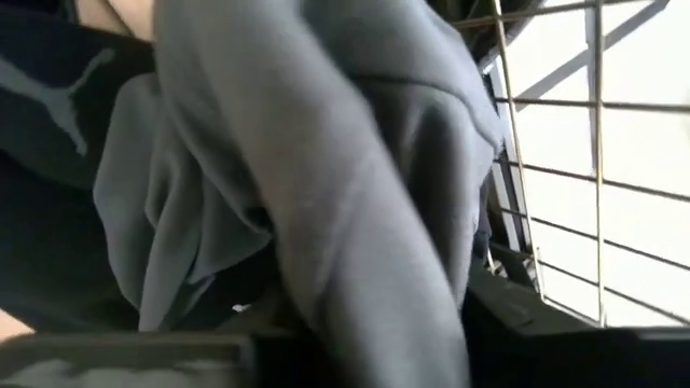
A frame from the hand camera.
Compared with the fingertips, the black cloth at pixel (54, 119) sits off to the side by 12 centimeters to the left.
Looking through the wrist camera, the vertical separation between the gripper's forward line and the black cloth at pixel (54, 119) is 4 centimeters up.
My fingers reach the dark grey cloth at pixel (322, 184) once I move 2 centimeters to the left, 3 centimeters up and 3 centimeters back.
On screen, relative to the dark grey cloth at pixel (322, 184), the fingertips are lower.
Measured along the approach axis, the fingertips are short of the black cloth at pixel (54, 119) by 3 centimeters.
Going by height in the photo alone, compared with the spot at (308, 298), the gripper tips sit higher.
